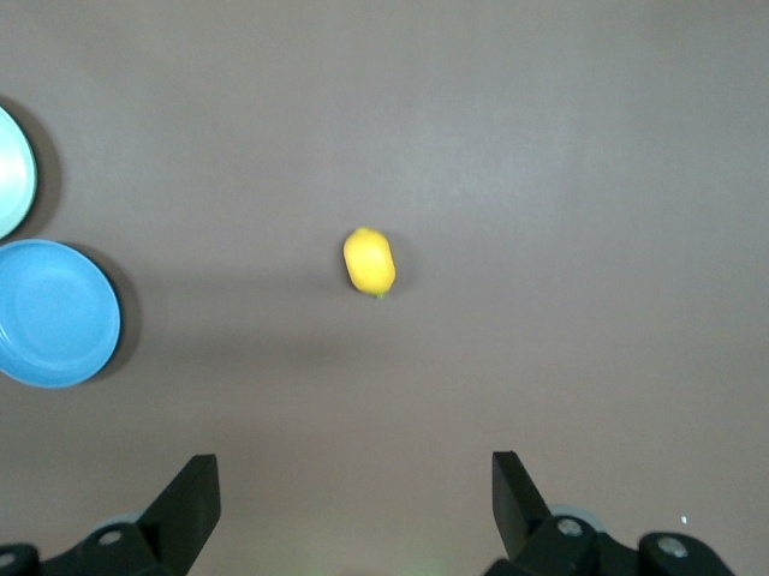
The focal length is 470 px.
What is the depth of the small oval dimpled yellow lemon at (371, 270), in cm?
58.4
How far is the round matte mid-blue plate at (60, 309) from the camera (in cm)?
63.8
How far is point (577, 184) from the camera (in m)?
0.596
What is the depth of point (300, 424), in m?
0.651
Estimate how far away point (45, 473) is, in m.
0.665
